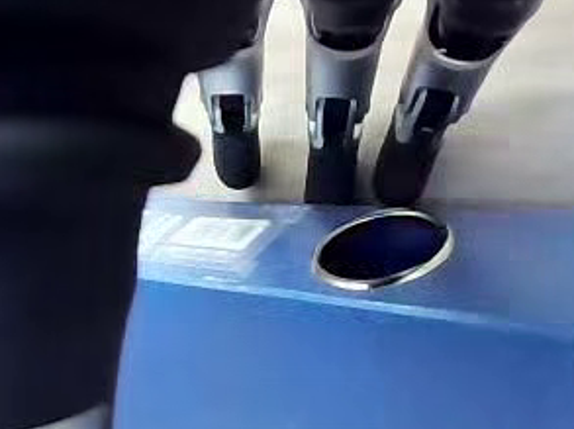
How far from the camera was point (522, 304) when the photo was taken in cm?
9.5

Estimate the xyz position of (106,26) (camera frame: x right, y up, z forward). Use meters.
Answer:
(-0.014, 0.015, 0.049)

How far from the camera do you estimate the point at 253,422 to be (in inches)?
4.83

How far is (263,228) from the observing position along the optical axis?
0.465 feet

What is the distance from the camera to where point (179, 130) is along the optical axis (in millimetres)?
65

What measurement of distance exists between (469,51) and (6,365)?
0.353 feet

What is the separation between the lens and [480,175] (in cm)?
14.8

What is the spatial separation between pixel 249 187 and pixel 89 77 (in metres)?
0.139

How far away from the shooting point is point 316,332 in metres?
0.105

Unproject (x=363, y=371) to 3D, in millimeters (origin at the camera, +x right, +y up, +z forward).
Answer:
(14, -28, 103)

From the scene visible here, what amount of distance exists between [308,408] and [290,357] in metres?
0.013

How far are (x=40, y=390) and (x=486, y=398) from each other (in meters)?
0.073

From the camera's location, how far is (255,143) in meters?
0.178

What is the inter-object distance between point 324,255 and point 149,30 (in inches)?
2.99

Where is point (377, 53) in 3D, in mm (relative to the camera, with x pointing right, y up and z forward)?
(21, 37, 150)

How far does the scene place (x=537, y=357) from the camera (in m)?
0.090

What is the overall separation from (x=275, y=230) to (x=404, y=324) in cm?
4.9

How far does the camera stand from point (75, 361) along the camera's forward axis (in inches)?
2.22
